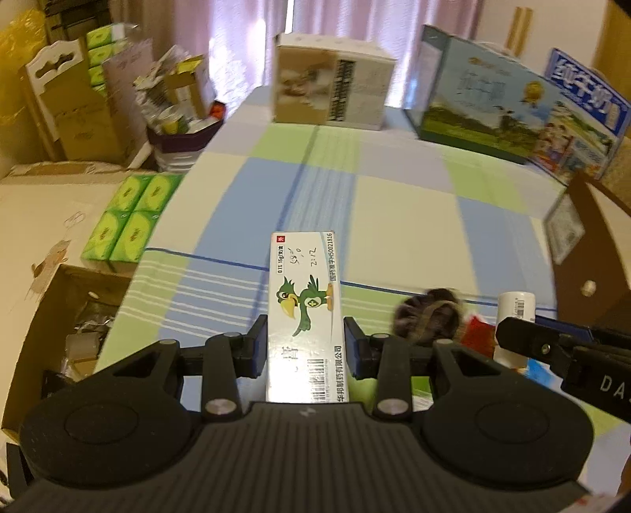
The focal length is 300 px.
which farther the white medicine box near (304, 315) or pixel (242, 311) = pixel (242, 311)
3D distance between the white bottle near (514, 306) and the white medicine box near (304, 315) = 0.127 m
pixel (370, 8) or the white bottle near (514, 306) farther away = pixel (370, 8)
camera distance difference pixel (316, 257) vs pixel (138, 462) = 0.124 m
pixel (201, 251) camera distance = 0.274 m
